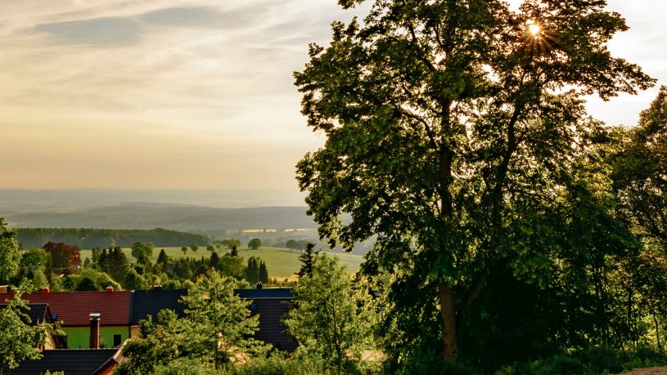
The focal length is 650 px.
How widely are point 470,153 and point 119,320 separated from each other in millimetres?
48338

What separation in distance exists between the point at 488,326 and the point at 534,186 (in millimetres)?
4534

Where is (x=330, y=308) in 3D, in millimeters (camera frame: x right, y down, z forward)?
(-239, 4472, 23985)

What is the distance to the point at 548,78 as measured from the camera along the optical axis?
63.1 ft

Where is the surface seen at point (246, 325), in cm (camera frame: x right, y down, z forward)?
(-376, 583, 2697)

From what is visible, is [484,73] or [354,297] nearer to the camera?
[484,73]

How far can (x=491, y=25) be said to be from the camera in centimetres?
1857

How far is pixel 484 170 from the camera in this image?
65.0 feet

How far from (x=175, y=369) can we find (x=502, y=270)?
10.4m

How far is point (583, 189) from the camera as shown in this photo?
64.8 ft

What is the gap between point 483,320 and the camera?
2066 centimetres

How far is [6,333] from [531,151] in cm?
2102

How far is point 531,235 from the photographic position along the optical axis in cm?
1824

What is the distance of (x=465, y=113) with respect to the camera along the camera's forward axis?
19.5 metres

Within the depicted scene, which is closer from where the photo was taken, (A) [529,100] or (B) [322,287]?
(A) [529,100]

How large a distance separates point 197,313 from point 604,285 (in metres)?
15.4

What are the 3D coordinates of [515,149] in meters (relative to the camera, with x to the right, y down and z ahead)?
(5.18, -1.08, 19.84)

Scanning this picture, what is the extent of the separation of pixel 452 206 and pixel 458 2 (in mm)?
5741

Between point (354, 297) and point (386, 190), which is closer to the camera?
point (386, 190)

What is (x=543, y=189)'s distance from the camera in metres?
19.7

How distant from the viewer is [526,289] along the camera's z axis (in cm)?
2118
